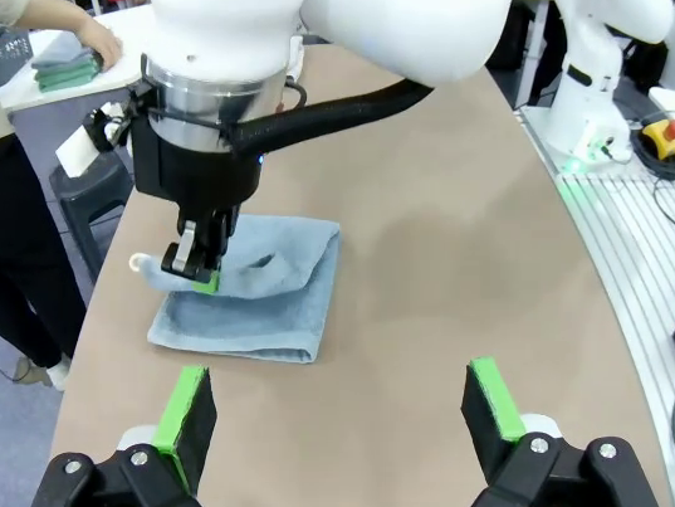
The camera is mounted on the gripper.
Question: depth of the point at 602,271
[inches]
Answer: It's 26.3 inches away.

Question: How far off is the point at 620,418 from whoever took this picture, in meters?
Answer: The depth is 0.369 meters.

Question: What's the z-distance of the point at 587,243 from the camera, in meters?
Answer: 0.707 meters.

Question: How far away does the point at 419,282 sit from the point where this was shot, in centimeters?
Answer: That's 48.9 centimeters.

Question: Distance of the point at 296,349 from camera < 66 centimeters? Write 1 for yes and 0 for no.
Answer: 1

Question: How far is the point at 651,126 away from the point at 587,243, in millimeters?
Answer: Close to 422 millimeters.

